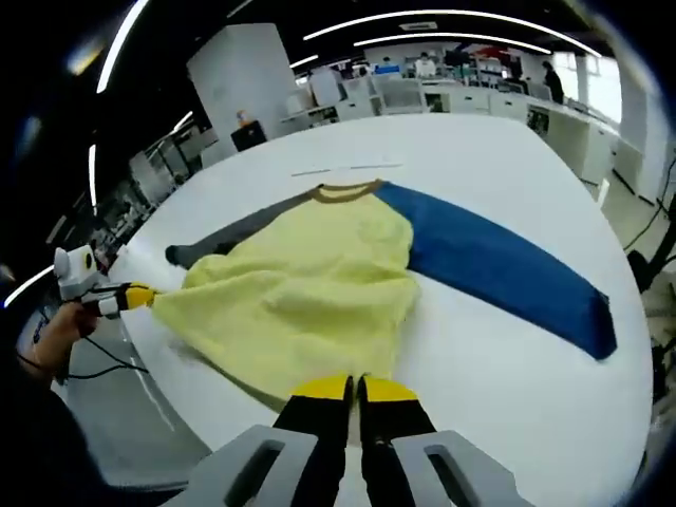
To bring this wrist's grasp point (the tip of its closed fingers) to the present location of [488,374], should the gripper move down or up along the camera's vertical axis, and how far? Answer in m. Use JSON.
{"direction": "down", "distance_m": 0.037}

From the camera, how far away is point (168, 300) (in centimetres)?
21.1

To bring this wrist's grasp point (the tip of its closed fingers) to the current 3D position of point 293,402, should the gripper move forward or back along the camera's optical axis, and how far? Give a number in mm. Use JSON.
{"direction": "back", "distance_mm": 49}

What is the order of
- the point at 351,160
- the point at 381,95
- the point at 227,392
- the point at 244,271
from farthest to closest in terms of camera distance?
the point at 381,95 → the point at 351,160 → the point at 244,271 → the point at 227,392

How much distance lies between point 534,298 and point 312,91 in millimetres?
2782

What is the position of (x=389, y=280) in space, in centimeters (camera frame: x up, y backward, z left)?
(-1.0, -22.6, -3.9)

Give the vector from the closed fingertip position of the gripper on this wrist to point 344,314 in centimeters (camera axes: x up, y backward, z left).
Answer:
(1.7, -6.8, 1.6)

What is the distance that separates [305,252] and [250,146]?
2.708 meters

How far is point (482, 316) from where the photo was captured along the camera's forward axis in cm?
19.3

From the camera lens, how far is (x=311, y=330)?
8.08 inches

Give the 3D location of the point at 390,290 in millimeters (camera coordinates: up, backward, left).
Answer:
(-19, -207, -37)

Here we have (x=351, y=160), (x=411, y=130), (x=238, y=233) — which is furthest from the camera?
(x=411, y=130)

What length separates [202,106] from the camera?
215.5cm

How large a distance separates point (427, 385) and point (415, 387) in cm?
1.0

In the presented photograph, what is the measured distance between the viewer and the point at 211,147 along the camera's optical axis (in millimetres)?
1485

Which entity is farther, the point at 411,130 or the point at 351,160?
the point at 411,130

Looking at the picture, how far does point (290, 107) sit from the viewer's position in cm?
208.7

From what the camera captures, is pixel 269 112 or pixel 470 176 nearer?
pixel 470 176

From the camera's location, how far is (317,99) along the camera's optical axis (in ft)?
6.356

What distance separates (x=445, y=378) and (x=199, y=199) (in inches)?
40.07

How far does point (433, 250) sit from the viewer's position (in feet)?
0.847

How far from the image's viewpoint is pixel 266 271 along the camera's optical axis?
0.848ft

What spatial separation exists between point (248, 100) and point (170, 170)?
2.978m

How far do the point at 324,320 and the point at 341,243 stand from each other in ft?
0.432

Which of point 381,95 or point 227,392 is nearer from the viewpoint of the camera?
point 227,392

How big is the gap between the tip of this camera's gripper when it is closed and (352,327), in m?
0.063

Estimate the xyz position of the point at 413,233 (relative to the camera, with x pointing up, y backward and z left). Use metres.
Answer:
(0.048, -0.282, -0.082)
